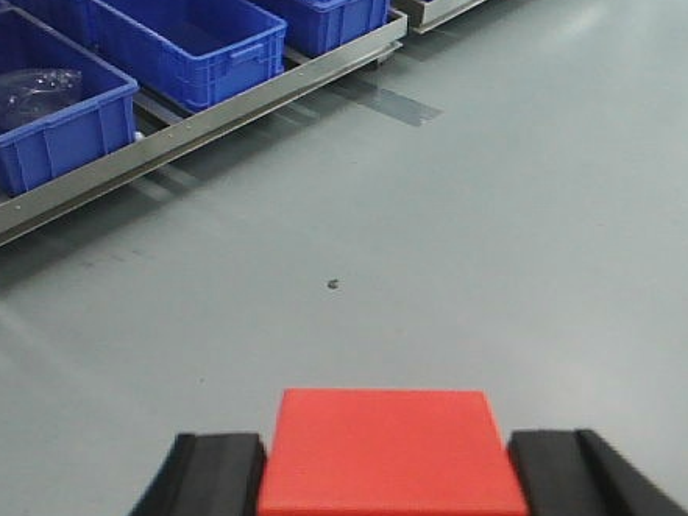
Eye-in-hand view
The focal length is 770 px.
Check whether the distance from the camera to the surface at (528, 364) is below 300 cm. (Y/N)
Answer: Y
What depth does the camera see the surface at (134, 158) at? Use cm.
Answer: I'd estimate 185 cm.
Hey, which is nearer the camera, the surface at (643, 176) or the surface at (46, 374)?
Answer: That would be the surface at (46, 374).
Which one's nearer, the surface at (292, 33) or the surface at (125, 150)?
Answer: the surface at (125, 150)
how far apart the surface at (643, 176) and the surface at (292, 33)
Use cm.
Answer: 105 cm
